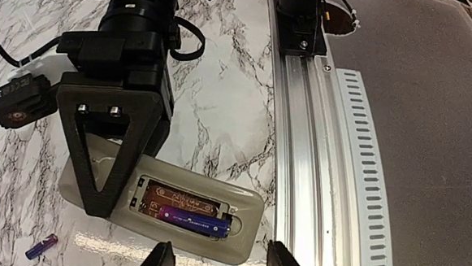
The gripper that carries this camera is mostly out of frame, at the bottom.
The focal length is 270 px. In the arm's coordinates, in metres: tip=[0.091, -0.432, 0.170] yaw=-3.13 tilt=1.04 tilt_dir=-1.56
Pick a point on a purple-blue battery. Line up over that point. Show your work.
Purple-blue battery: at (210, 226)
Spot straight below the gripper: (222, 265)
Offset right in the image ≈ -0.006 m
Offset up in the image ≈ 0.020 m
Image right, in the arm's axes = (cos(yaw), sin(yaw)) = (cos(-3.13), sin(-3.13)) = (-1.000, -0.012)
Image up, in the arm's axes = (-sin(yaw), cos(yaw)) = (0.012, -1.000)
Move = offset right × image right + offset up × image up = -0.006 × (-1.000, -0.012) + 0.020 × (0.012, -1.000) = (0.006, -0.020) m
Target = tip + move = (0.091, -0.432) + (0.006, -0.020) = (0.097, -0.452) m
Length of the move = √(0.006² + (-0.020)²) = 0.021 m
Lined up before the move (within 0.02 m)? 0.021 ≥ 0.02, so no
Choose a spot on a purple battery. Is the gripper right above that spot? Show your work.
Purple battery: at (52, 240)
Spot straight below the gripper: (222, 265)
Offset right in the image ≈ -0.176 m
Offset up in the image ≈ 0.015 m
Image right, in the arm's axes = (cos(yaw), sin(yaw)) = (cos(-3.13), sin(-3.13)) = (-1.000, -0.012)
Image up, in the arm's axes = (-sin(yaw), cos(yaw)) = (0.012, -1.000)
Move = offset right × image right + offset up × image up = -0.176 × (-1.000, -0.012) + 0.015 × (0.012, -1.000) = (0.176, -0.013) m
Target = tip + move = (0.091, -0.432) + (0.176, -0.013) = (0.267, -0.445) m
Length of the move = √(0.176² + (-0.013)²) = 0.176 m
Lined up (within 0.02 m)? 0.176 ≥ 0.02, so no
